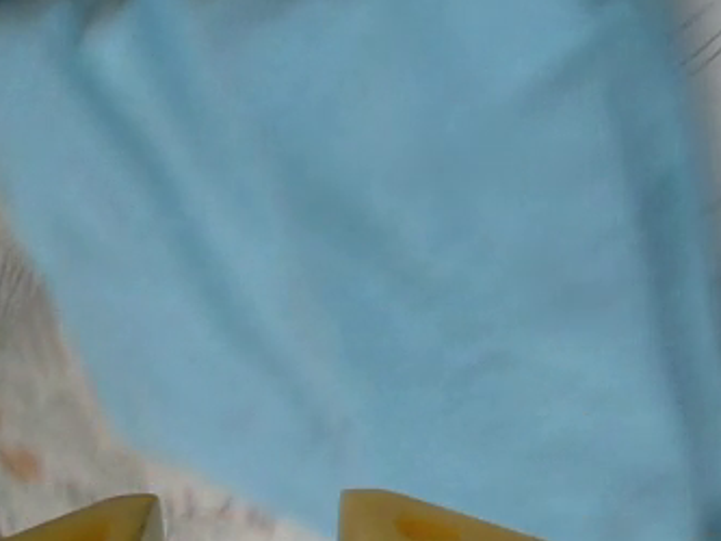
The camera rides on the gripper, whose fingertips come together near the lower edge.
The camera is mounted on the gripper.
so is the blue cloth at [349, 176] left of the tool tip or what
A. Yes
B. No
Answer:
B. No
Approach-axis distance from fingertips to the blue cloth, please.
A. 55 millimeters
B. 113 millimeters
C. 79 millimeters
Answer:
B. 113 millimeters
